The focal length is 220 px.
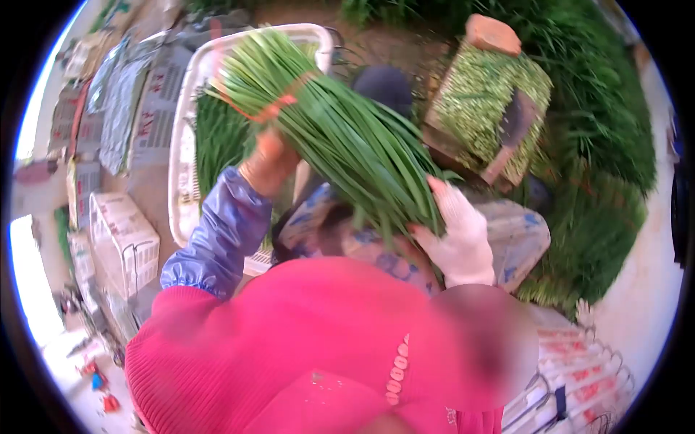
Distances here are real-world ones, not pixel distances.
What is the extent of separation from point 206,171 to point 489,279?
75.5 centimetres

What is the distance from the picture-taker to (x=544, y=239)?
32.7cm

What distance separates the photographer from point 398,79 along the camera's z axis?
2.323 feet

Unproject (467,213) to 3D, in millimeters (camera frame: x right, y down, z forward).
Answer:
(135, 1, 230)

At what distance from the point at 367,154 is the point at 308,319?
0.168m

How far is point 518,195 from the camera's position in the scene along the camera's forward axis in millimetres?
638

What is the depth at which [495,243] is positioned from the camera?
36.8 cm

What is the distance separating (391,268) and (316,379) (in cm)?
18.1

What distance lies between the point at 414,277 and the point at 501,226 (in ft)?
0.815

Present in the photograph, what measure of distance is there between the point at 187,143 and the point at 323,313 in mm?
687

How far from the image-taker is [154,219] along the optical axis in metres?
0.886

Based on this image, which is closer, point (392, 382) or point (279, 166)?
point (392, 382)

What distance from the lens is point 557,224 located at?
61.4 cm

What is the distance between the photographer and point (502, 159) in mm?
455

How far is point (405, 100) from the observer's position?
716 millimetres

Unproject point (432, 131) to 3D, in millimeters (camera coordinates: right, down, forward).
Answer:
(215, -208, 522)

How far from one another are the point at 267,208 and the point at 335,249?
0.113 metres

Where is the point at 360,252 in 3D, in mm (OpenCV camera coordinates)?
(14, 53, 288)

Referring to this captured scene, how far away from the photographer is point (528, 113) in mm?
413
